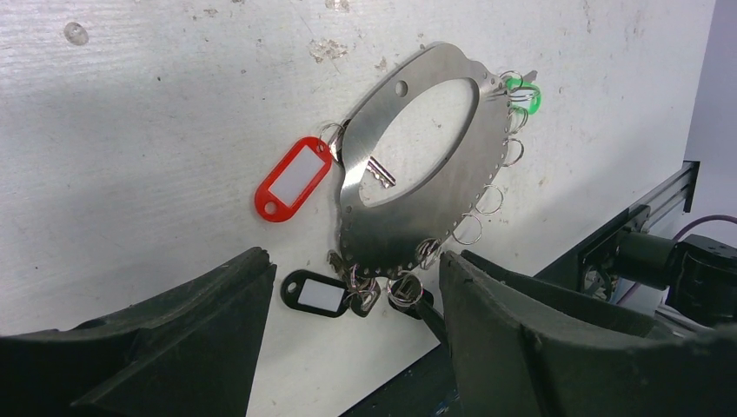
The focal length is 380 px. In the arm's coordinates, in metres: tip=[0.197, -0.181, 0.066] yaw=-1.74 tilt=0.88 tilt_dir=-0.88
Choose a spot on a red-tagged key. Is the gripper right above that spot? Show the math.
Red-tagged key: at (298, 174)
Where the gripper would land: (286, 222)
Error right in the picture ~ 0.007 m
Error up in the picture ~ 0.026 m
Picture right, in the arm's axes = (cos(yaw), sin(yaw)) = (cos(-1.74), sin(-1.74)) = (-0.168, -0.986)
Picture up, in the arm's axes = (-sin(yaw), cos(yaw)) = (0.986, -0.168)
Move = error right * picture right + error up * picture up = 0.007 * (-0.168, -0.986) + 0.026 * (0.986, -0.168) = (0.024, -0.011) m
Goal = tip + move = (0.197, -0.181) + (0.024, -0.011) = (0.221, -0.192) m
Length of the move = sqrt(0.024**2 + (-0.011)**2) = 0.026 m
Lined up (within 0.02 m)? 0.026 >= 0.02, so no
